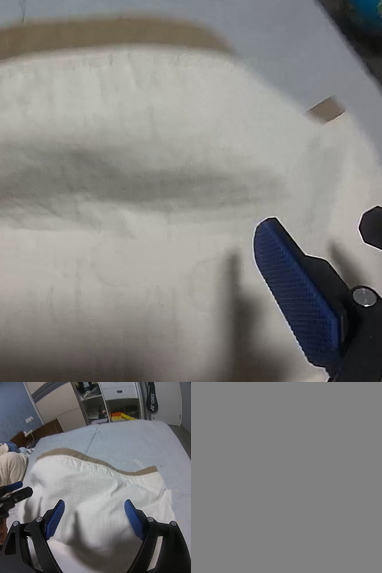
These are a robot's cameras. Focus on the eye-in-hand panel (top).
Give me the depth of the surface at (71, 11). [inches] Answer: 18.1 inches
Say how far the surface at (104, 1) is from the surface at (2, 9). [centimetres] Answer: 16.4 centimetres
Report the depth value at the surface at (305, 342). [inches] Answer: 3.4 inches
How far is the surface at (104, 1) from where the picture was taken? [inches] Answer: 19.3 inches
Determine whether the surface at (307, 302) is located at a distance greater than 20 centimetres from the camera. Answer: no
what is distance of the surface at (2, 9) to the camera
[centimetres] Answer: 42.2 centimetres
